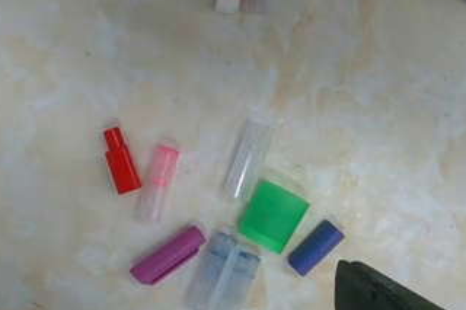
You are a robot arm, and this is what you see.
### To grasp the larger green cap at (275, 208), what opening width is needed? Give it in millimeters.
28 mm

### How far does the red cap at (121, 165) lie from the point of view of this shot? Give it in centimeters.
32.1 cm

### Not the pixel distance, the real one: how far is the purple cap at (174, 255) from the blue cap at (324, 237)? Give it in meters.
0.077 m

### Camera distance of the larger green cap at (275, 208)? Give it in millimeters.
315 mm

